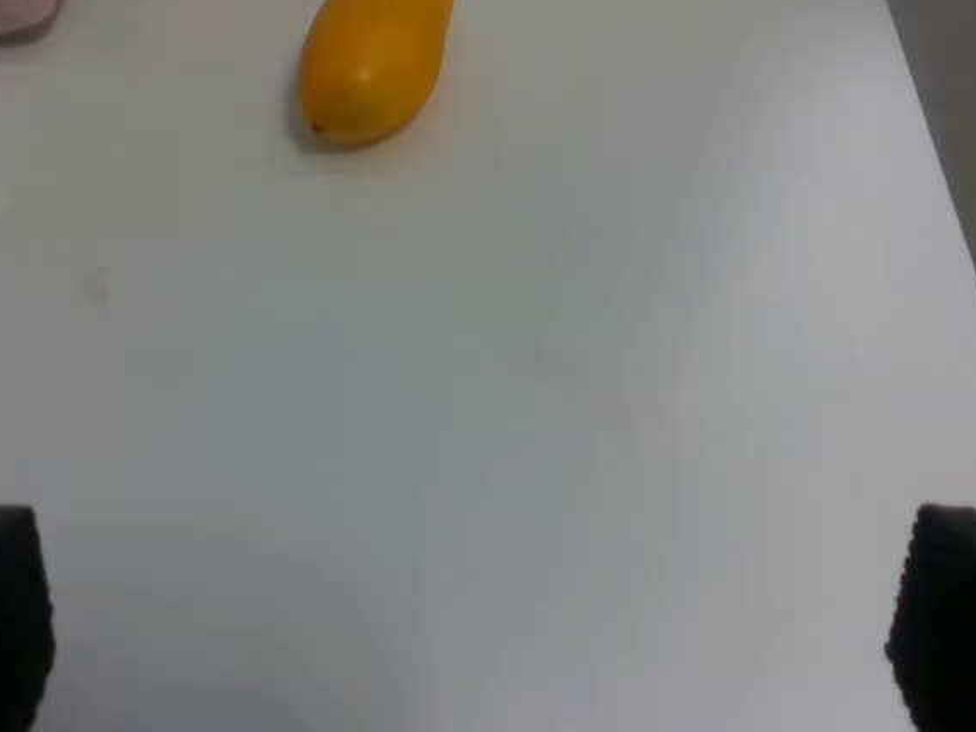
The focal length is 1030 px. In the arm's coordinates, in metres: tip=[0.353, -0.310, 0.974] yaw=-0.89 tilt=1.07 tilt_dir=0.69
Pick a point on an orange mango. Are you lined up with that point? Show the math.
Orange mango: pixel (376, 47)
Going straight down, the gripper lands: below the image
Gap right in the image ≈ -0.038 m
Gap up in the image ≈ 0.339 m
Image right, in the arm's axes = (cos(yaw), sin(yaw)) = (cos(-0.89), sin(-0.89)) = (0.629, -0.777)
Image up, in the arm's axes = (-sin(yaw), cos(yaw)) = (0.777, 0.629)
Move = gap right × image right + gap up × image up = -0.038 × (0.629, -0.777) + 0.339 × (0.777, 0.629) = (0.240, 0.243) m
Target = tip + move = (0.353, -0.310) + (0.240, 0.243) = (0.593, -0.067) m
Length of the move = √(0.240² + 0.243²) = 0.342 m
Lined up (within 0.02 m)? 0.342 ≥ 0.02, so no
